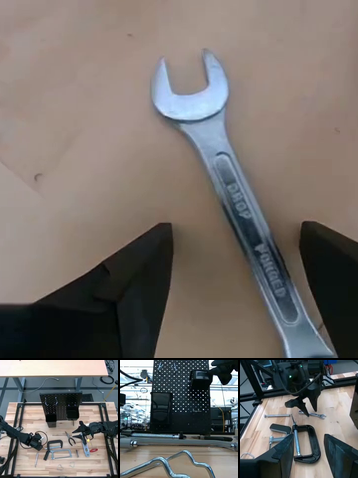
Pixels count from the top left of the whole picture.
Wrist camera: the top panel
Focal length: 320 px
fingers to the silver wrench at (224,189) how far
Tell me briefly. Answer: Approximately 1.7 centimeters.
